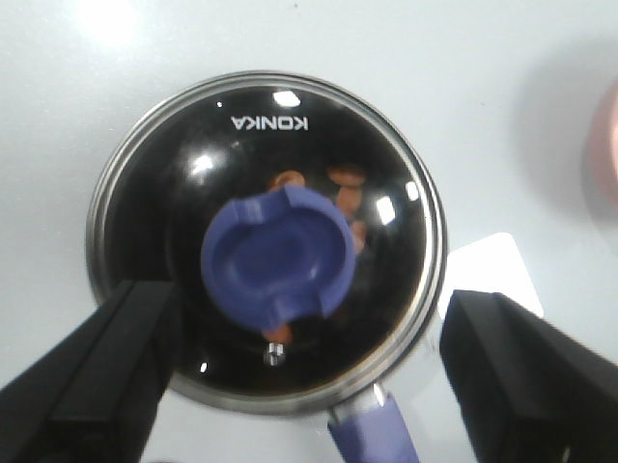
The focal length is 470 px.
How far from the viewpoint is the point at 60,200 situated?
0.32m

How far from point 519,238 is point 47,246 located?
0.33m

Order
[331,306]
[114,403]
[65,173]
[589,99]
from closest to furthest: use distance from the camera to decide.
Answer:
[114,403]
[331,306]
[65,173]
[589,99]

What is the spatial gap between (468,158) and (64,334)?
0.30 m

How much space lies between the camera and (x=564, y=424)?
73 mm

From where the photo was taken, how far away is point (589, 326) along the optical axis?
0.34 metres

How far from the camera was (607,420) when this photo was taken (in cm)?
6.7

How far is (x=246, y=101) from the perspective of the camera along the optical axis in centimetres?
23.4

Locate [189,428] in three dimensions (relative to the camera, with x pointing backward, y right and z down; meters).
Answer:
(-0.326, -0.082, 0.150)

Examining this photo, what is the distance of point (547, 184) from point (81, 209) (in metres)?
0.32

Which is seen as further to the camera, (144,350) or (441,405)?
(441,405)

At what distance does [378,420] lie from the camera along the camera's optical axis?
0.808ft

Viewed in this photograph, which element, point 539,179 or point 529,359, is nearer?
point 529,359

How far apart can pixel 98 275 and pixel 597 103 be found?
1.134 feet

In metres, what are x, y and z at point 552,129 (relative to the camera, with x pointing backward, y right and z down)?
(-0.341, 0.174, -0.057)

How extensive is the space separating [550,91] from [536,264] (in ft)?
0.41

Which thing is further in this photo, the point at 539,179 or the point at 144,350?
the point at 539,179

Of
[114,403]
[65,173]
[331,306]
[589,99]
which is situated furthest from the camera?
[589,99]

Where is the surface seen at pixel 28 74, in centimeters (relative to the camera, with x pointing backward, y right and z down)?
(-31.7, -18.7, -9.0)

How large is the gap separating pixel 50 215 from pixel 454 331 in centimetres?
29.8

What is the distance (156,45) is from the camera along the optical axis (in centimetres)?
32.3

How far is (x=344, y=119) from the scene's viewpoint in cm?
23.8

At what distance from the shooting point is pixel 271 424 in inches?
12.99
